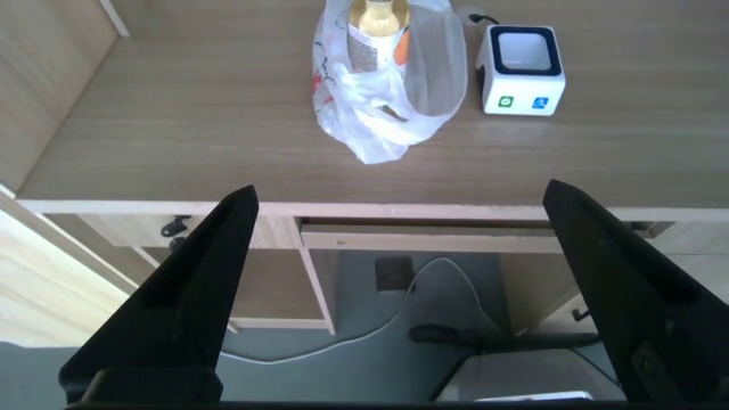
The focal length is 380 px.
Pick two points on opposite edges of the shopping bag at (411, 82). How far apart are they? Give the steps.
Physical span ≈ 20.5 cm
Edges: (313, 82), (466, 82)
Span in the image = 466 - 313 = 153 px
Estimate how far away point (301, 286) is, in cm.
102.2
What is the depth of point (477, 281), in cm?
113.6
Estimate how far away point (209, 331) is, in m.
0.094
